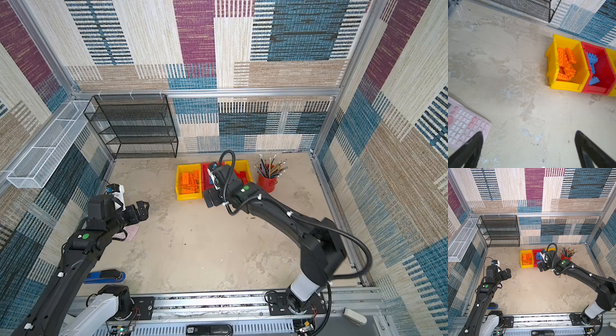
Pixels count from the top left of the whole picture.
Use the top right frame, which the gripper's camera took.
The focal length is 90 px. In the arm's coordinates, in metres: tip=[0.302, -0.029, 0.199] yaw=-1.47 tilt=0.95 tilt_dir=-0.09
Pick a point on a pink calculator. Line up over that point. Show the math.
Pink calculator: at (449, 120)
Going straight down, the gripper lands at: (509, 132)
Offset right in the picture ≈ -0.143 m
Offset up in the picture ≈ 0.026 m
Picture right, in the arm's axes = (cos(yaw), sin(yaw)) = (cos(-1.47), sin(-1.47)) = (0.101, -0.995)
Picture up, in the arm's axes = (-sin(yaw), cos(yaw)) = (0.995, 0.101)
Move = offset right * picture right + offset up * picture up = -0.143 * (0.101, -0.995) + 0.026 * (0.995, 0.101) = (0.011, 0.145) m
New position = tip + move = (0.302, -0.029) + (0.011, 0.145) = (0.313, 0.116) m
Distance to move = sqrt(0.011^2 + 0.145^2) = 0.145 m
Lined up before the move (within 0.02 m)? 0.145 >= 0.02, so no
